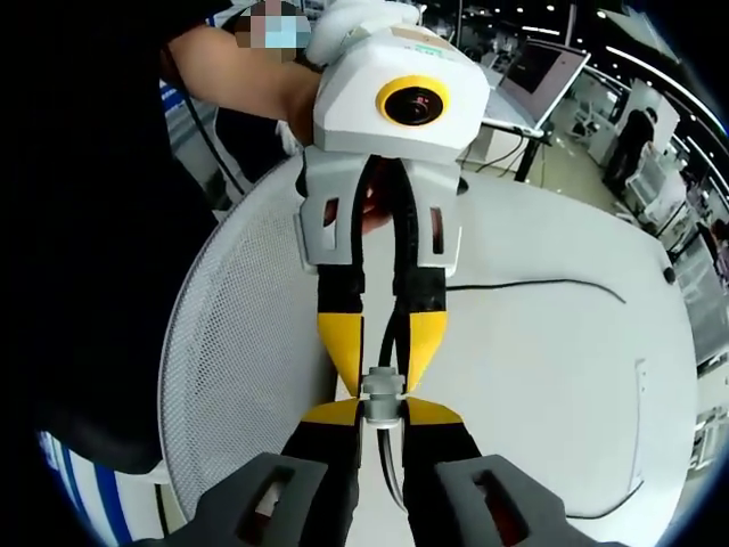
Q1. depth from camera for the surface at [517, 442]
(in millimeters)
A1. Its depth is about 219 millimeters.

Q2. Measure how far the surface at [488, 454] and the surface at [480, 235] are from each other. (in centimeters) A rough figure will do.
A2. They're about 34 centimeters apart.

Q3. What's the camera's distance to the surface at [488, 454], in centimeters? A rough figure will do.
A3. Depth: 22 centimeters.

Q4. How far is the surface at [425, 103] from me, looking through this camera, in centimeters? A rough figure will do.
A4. That's 7 centimeters.

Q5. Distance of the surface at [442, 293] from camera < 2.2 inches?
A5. No

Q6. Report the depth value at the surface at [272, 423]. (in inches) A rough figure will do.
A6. 8 inches.

